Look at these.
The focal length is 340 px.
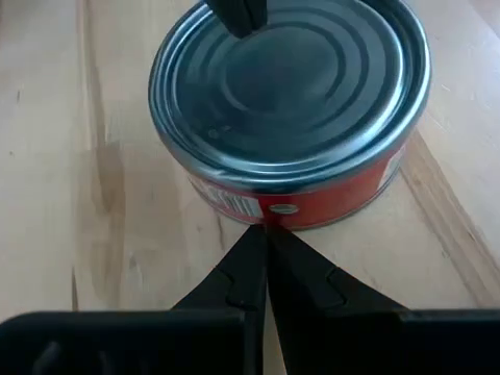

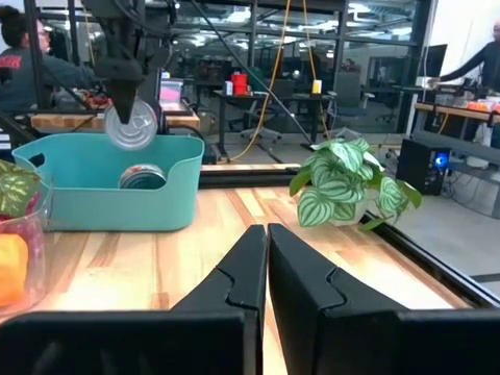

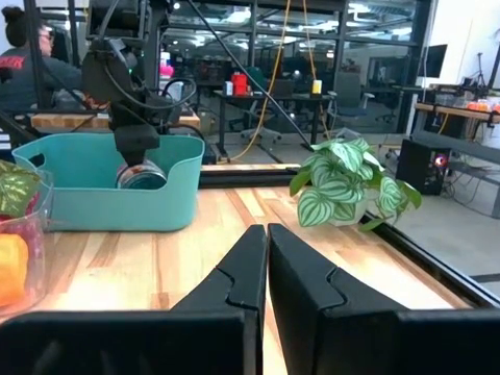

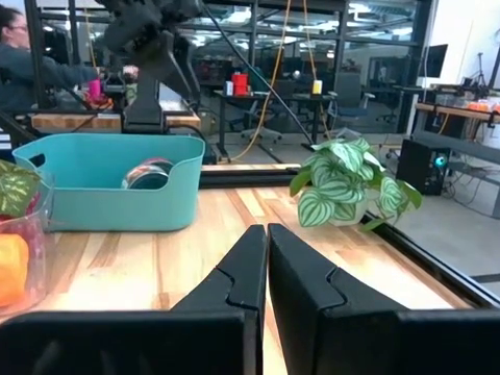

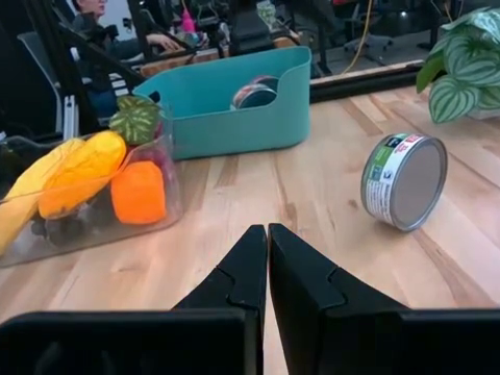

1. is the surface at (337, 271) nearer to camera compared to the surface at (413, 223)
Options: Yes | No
Yes
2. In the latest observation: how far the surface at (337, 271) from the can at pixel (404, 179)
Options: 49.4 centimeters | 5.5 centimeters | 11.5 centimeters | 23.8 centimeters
23.8 centimeters
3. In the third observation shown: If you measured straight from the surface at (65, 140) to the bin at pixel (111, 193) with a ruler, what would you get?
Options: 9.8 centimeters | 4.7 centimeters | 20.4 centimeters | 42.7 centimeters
20.4 centimeters
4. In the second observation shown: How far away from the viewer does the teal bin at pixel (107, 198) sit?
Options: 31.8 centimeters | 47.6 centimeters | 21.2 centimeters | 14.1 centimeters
47.6 centimeters
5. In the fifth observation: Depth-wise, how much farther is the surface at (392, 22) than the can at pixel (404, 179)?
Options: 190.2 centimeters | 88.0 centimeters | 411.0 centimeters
411.0 centimeters
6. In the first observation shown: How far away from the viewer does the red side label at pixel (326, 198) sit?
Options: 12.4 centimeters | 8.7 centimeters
8.7 centimeters
